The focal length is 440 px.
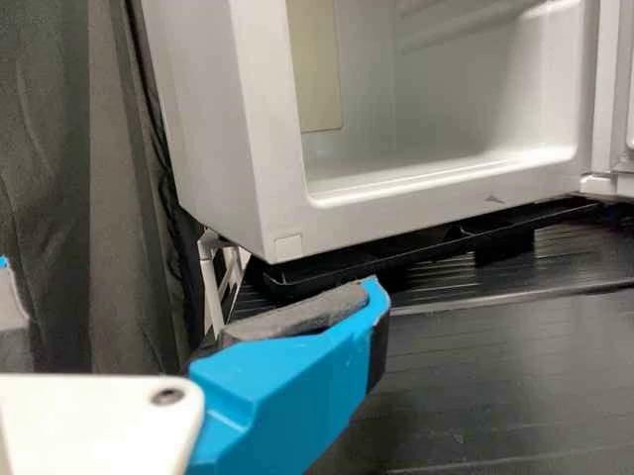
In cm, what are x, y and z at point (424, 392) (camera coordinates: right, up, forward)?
(5.5, -7.7, 21.9)

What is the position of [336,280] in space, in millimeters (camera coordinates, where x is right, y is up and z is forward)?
(18, -35, 336)

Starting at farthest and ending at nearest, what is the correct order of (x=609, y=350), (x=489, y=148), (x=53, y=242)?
(x=53, y=242) → (x=489, y=148) → (x=609, y=350)

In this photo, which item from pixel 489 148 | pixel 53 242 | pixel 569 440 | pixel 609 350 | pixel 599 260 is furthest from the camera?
pixel 53 242

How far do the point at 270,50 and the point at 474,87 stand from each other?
314mm

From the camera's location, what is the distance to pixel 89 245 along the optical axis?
0.734 meters

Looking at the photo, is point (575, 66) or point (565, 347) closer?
point (565, 347)

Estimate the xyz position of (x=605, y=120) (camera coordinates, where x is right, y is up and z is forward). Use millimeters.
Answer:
(265, 103, 404)

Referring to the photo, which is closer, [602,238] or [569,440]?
[569,440]

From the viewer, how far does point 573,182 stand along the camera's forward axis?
1.467 ft

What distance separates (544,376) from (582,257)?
7.80 inches

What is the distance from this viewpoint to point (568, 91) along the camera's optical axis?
412 millimetres

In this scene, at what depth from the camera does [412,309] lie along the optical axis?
0.315m

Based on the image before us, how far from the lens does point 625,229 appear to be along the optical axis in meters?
0.438

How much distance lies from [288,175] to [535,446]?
214 millimetres

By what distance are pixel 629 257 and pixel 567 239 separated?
0.219 ft

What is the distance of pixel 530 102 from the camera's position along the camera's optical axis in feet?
1.483

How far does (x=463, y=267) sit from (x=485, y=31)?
27.4cm

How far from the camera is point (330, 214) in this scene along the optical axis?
1.090 ft

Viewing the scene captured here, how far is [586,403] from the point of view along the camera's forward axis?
0.649ft

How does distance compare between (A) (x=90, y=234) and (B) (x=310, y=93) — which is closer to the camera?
(B) (x=310, y=93)

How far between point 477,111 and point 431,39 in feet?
0.393

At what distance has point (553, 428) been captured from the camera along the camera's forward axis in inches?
7.29
